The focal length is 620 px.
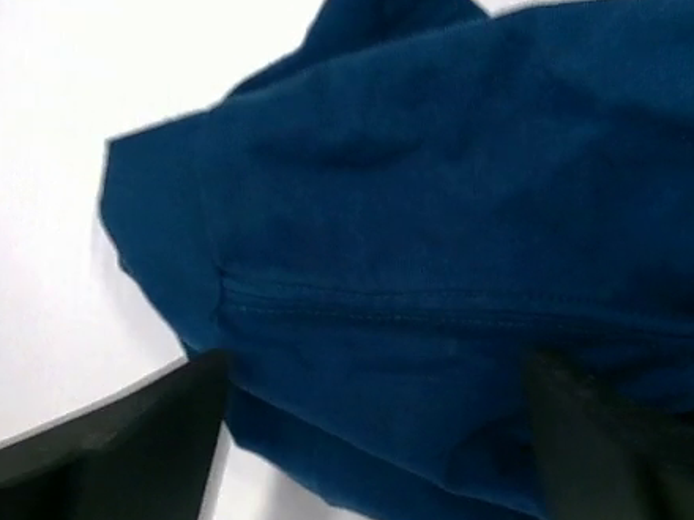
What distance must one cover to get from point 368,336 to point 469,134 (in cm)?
5.0

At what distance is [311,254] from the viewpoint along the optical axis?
5.54 inches

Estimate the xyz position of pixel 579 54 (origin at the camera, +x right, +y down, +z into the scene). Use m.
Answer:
(0.046, -0.041, 0.120)

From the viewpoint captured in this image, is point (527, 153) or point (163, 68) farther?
point (163, 68)

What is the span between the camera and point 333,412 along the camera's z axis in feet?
0.477

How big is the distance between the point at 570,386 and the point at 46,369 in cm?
16.9

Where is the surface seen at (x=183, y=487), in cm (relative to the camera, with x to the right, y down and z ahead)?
(-3.1, 4.3, 11.7)

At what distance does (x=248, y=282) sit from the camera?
145 mm

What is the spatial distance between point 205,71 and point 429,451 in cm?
13.7

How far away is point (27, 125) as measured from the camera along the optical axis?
0.209 meters

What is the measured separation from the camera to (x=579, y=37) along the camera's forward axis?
12.1cm

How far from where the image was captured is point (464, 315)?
0.433 feet

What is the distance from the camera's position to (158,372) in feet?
0.663

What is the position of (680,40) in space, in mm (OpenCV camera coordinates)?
(64, -42, 115)

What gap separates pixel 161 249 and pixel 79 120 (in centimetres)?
7.9

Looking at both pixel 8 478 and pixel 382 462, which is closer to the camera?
pixel 8 478

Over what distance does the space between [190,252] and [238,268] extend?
1.4cm

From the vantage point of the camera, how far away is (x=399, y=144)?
5.30 inches

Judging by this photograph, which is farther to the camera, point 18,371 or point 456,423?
point 18,371

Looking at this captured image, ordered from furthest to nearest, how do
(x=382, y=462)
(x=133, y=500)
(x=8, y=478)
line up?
1. (x=382, y=462)
2. (x=133, y=500)
3. (x=8, y=478)

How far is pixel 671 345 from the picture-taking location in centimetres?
12.0

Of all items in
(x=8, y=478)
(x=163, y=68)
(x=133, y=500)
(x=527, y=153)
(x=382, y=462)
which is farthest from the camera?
(x=163, y=68)

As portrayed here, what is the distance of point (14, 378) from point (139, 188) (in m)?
0.094
